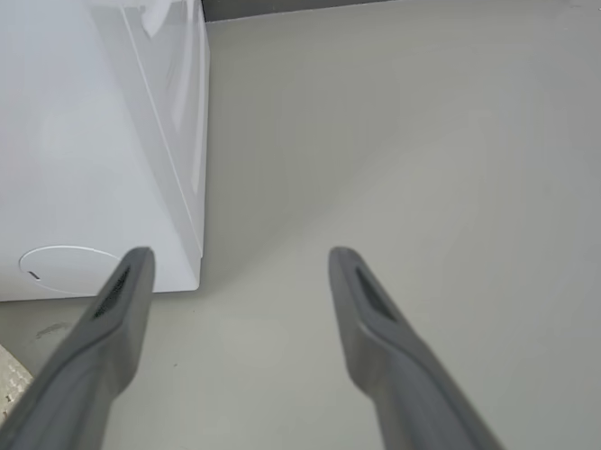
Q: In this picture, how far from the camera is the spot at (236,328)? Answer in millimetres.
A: 490 millimetres
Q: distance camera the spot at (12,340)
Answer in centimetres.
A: 47 centimetres
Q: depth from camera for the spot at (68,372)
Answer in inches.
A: 3 inches
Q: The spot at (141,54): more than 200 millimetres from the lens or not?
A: Yes
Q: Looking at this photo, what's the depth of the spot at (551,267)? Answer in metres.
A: 0.54 metres
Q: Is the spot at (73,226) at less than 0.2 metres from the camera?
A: No
